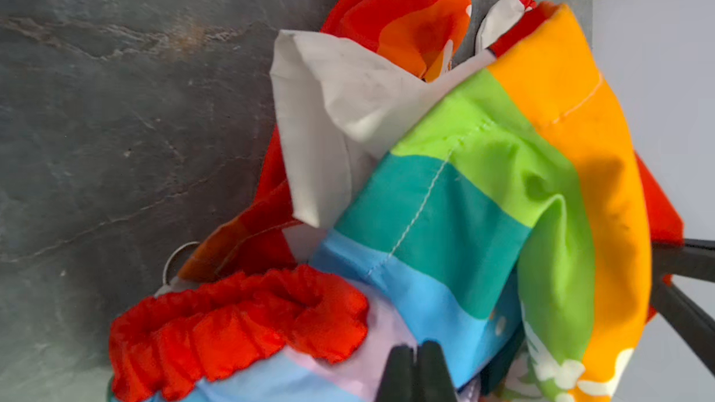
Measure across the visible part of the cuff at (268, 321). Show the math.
Actual size ≈ 6.5 cm
Edge pixels: (111, 360), (365, 298)
Apparent size = √((365 - 111)² + (360 - 298)²) = 261 px
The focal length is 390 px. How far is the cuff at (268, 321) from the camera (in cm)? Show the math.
Distance = focal length × actual size / apparent size = 390 × 6.5 / 261 = 9.7 cm
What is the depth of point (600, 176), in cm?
12.4
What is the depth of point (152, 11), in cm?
14.7
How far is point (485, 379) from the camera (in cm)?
15.4
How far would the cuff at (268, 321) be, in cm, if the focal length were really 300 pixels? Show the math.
Distance = focal length × actual size / apparent size = 300 × 6.5 / 261 = 7.5 cm
